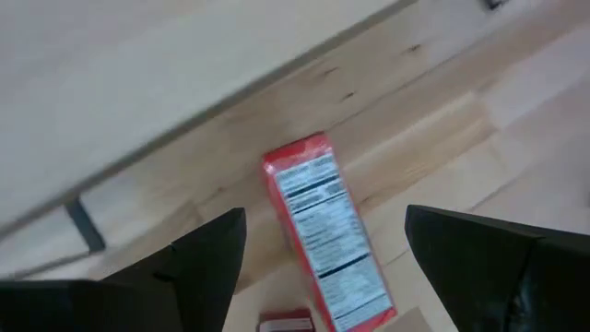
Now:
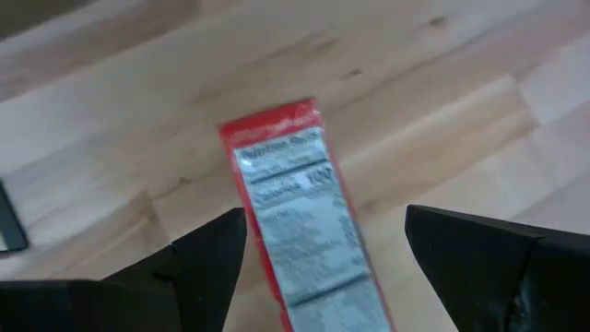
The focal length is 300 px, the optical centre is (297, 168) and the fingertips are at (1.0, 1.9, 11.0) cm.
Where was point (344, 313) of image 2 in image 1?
[354, 279]
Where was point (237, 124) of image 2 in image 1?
[274, 155]
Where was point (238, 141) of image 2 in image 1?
[276, 167]
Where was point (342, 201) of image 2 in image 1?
[350, 203]
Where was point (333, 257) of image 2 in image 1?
[346, 243]
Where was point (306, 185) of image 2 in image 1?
[325, 195]
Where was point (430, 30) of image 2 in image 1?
[409, 56]
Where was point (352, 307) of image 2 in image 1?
[360, 275]
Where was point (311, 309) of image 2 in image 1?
[333, 278]
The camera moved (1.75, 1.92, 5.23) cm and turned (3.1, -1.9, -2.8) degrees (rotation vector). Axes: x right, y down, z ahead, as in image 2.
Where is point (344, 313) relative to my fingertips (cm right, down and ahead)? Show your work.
In image 1: (354, 279)
Lens distortion: small
With the camera's turn undone = (354, 279) rotated by (-3.1, 1.9, 2.8) degrees = (360, 302)
Parallax in x = 360 - 344 = 16 px
Pixels from centre = 360 - 297 = 63 px
Depth = (focal length × move right - pixels from centre × move ahead) / parallax = (300 × 1.75 - 63 × 5.23) / 16 = (525 - 329.49) / 16 = 195.51 / 16 = 12.2 cm
Right of the camera = (x - centre x) × depth / focal length = (344 - 297) × 12.2 / 300 = 1.9 cm
Down from the camera = (y - centre y) × depth / focal length = (313 - 168) × 12.2 / 300 = 5.9 cm
From the fingertips = (right, down, depth) - fingertips = (1.9, 5.9, 12.2) - (1.0, 1.9, 11.0) = (0.9, 4.0, 1.2) cm
Between the fingers? no
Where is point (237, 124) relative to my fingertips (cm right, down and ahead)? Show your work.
In image 1: (274, 155)
Lens distortion: small
With the camera's turn undone = (274, 155) rotated by (-3.1, 1.9, 2.8) degrees = (284, 170)
Parallax in x = 284 - 237 = 47 px
Pixels from centre = 284 - 297 = -13 px
Depth = (focal length × move right - pixels from centre × move ahead) / parallax = (300 × 1.75 - (-13) × 5.23) / 47 = (525 - (-67.99)) / 47 = 592.99 / 47 = 12.6 cm
Right of the camera = (x - centre x) × depth / focal length = (237 - 297) × 12.6 / 300 = -2.5 cm
Down from the camera = (y - centre y) × depth / focal length = (124 - 168) × 12.6 / 300 = -1.8 cm
From the fingertips = (right, down, depth) - fingertips = (-2.5, -1.8, 12.6) - (1.0, 1.9, 11.0) = (-3.5, -3.7, 1.6) cm
Between the fingers? no
